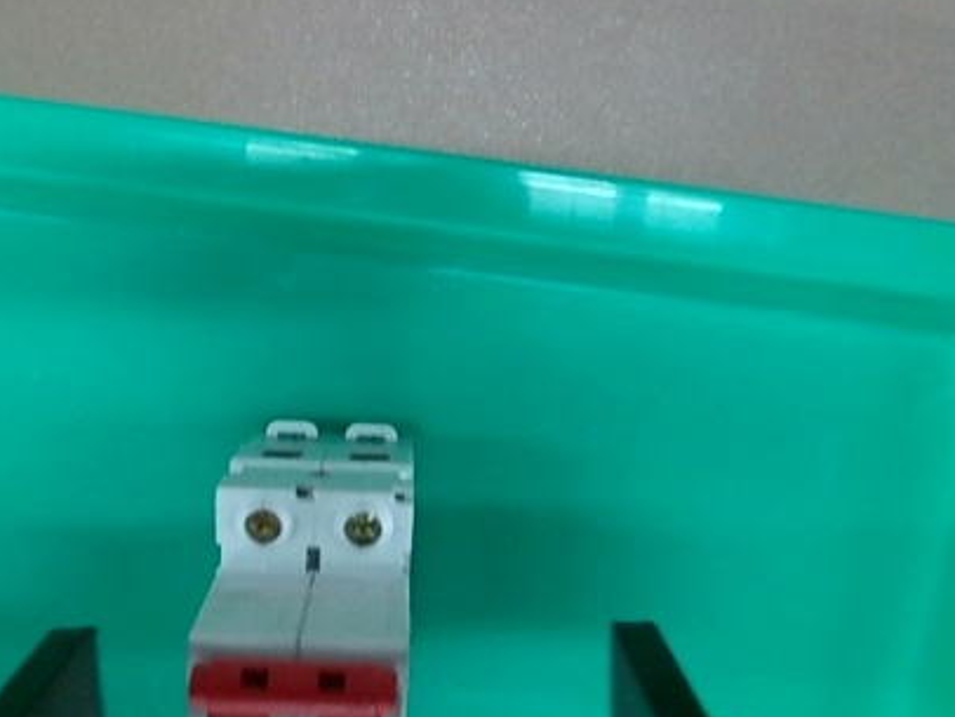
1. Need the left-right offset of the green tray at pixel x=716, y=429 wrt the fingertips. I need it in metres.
0.079 m to the right
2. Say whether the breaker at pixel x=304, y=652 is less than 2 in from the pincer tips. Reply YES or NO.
YES
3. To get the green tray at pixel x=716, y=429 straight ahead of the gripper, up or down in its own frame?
up
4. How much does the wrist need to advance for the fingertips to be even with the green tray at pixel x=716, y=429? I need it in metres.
0.043 m
